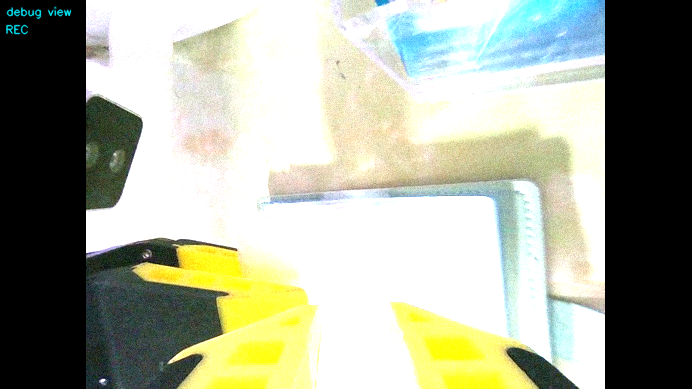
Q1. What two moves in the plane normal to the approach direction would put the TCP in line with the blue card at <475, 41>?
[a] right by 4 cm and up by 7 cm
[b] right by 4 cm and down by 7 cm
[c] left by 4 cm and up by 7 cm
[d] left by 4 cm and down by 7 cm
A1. a

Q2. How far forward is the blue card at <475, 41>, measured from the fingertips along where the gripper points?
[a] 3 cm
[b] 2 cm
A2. a

